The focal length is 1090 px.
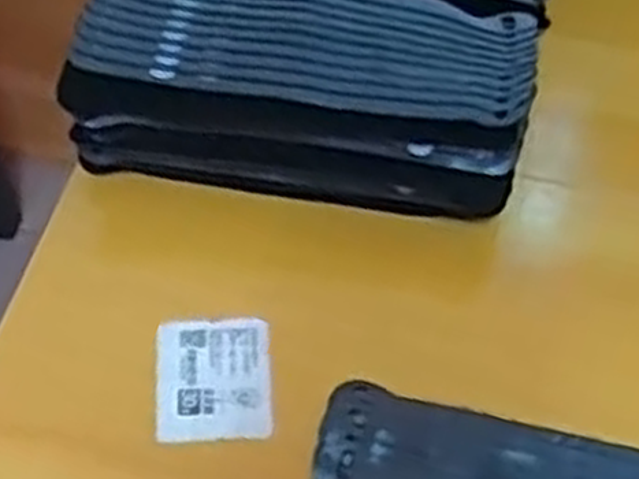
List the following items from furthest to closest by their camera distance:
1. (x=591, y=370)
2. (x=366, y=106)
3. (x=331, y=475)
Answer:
1. (x=591, y=370)
2. (x=366, y=106)
3. (x=331, y=475)

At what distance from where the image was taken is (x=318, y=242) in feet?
1.895

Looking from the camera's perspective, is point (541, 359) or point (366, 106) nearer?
point (366, 106)

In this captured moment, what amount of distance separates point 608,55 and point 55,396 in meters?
0.341

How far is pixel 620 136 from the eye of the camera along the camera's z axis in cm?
58.7

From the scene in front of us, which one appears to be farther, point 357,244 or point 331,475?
point 357,244

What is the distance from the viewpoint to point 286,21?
1.657ft

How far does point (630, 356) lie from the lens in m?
0.537

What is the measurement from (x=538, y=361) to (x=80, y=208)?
0.237 meters

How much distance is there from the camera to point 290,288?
556 mm

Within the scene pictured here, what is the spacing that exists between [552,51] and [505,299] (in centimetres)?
14.2

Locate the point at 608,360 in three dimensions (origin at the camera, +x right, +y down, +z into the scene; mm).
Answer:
(141, 60, 540)

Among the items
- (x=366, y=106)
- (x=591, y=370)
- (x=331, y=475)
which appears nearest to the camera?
(x=331, y=475)

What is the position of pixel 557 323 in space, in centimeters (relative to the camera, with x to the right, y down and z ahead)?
(11.9, 4.3, 55.5)

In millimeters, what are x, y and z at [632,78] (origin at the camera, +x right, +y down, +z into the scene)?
(164, -84, 593)

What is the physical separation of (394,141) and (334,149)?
0.028 meters

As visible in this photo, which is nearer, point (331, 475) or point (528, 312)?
point (331, 475)

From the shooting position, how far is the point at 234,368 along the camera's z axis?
1.560 ft

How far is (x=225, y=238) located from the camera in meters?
0.558

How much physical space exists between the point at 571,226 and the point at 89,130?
0.821ft

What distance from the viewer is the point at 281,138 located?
502 mm

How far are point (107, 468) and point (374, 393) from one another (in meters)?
0.121

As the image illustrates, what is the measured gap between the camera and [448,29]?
0.500 meters
